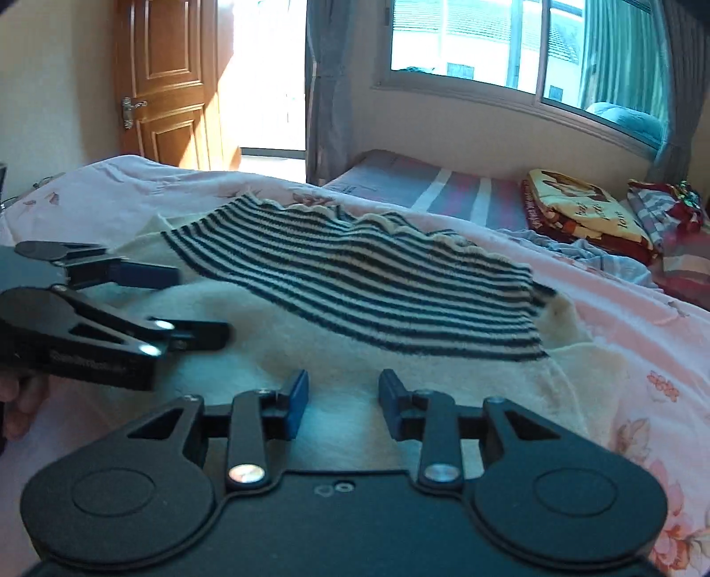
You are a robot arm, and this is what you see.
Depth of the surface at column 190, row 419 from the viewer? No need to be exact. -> 8 cm
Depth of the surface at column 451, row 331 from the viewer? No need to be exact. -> 19 cm
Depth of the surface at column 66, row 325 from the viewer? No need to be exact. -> 10 cm
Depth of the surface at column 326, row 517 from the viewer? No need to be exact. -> 5 cm
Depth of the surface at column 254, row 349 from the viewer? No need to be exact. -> 18 cm
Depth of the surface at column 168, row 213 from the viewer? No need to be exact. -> 36 cm
